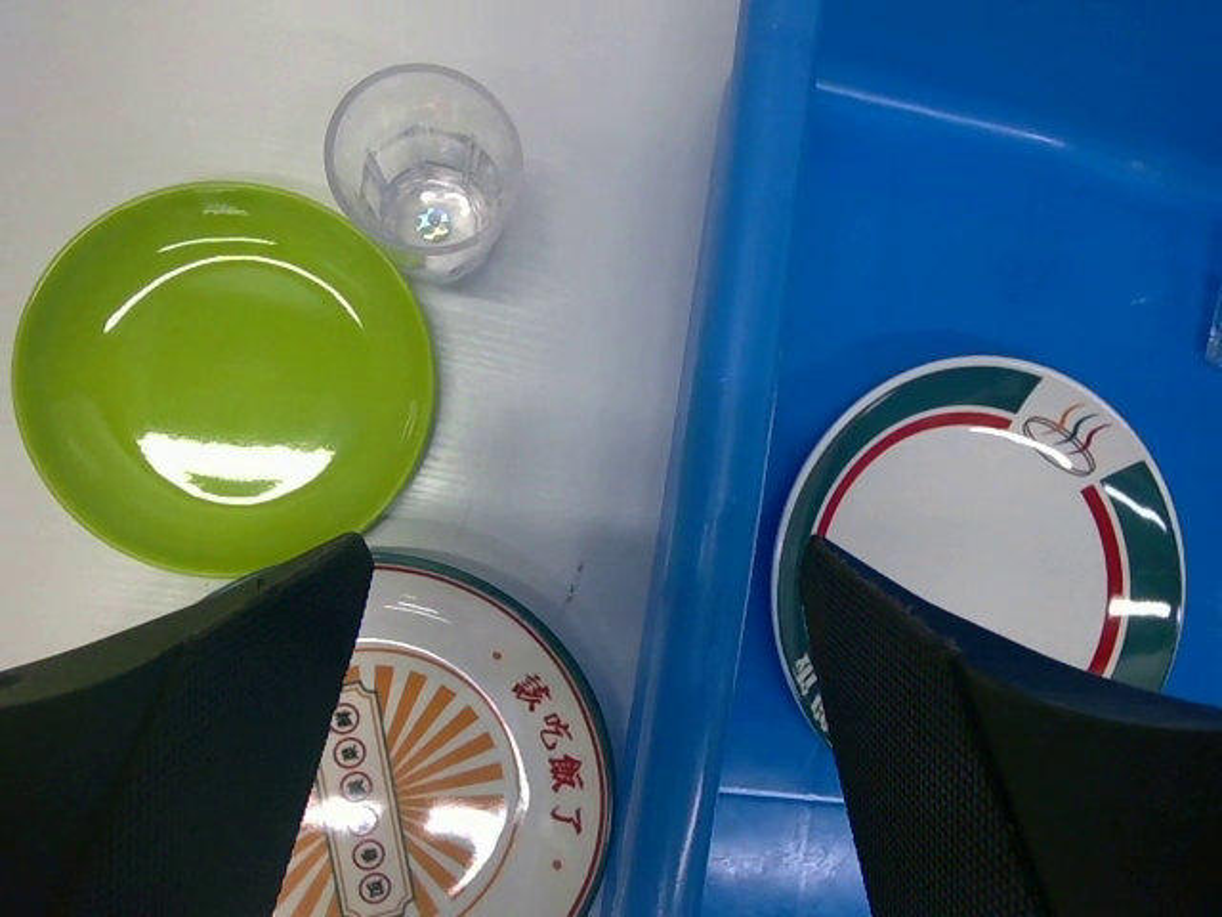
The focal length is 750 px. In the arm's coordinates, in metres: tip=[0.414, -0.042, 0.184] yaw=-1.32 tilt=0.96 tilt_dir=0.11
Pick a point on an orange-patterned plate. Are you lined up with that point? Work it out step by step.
Orange-patterned plate: at (449, 765)
Where the gripper would land, going straight down: (521, 530)
Error right in the picture ~ -0.028 m
Error up in the picture ~ -0.096 m
Picture right, in the arm's axes = (cos(yaw), sin(yaw)) = (cos(-1.32), sin(-1.32)) = (0.248, -0.969)
Picture up, in the arm's axes = (-sin(yaw), cos(yaw)) = (0.969, 0.248)
Move = error right * picture right + error up * picture up = -0.028 * (0.248, -0.969) + (-0.096) * (0.969, 0.248) = (-0.100, 0.003) m
Target = tip + move = (0.414, -0.042) + (-0.100, 0.003) = (0.314, -0.039) m
Distance to move = sqrt((-0.100)**2 + 0.003**2) = 0.100 m
Lined up (within 0.02 m)? 0.100 >= 0.02, so no
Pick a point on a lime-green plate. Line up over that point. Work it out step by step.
Lime-green plate: at (220, 375)
Where the gripper would land, going straight down: (521, 530)
Error right in the picture ~ -0.120 m
Error up in the picture ~ 0.061 m
Picture right, in the arm's axes = (cos(yaw), sin(yaw)) = (cos(-1.32), sin(-1.32)) = (0.248, -0.969)
Picture up, in the arm's axes = (-sin(yaw), cos(yaw)) = (0.969, 0.248)
Move = error right * picture right + error up * picture up = -0.120 * (0.248, -0.969) + 0.061 * (0.969, 0.248) = (0.029, 0.131) m
Target = tip + move = (0.414, -0.042) + (0.029, 0.131) = (0.443, 0.089) m
Distance to move = sqrt(0.029**2 + 0.131**2) = 0.134 m
Lined up already (within 0.02 m)? 0.134 >= 0.02, so no
